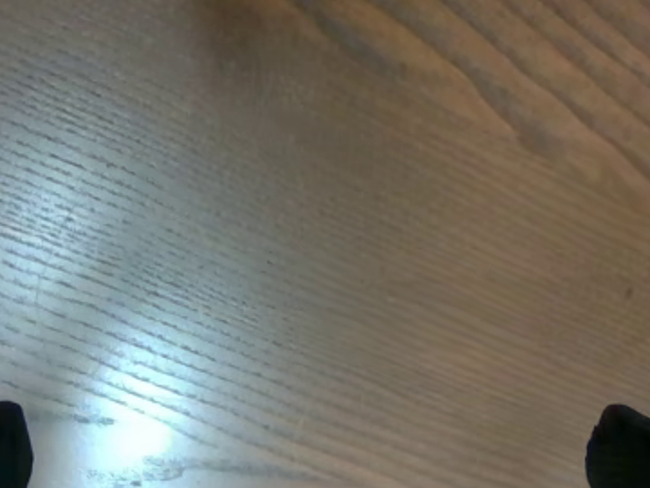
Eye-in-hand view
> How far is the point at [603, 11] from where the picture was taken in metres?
0.229 m
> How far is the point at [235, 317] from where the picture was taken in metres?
0.248 m
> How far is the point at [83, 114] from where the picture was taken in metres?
0.208 m
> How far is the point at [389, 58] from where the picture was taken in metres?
0.220 m
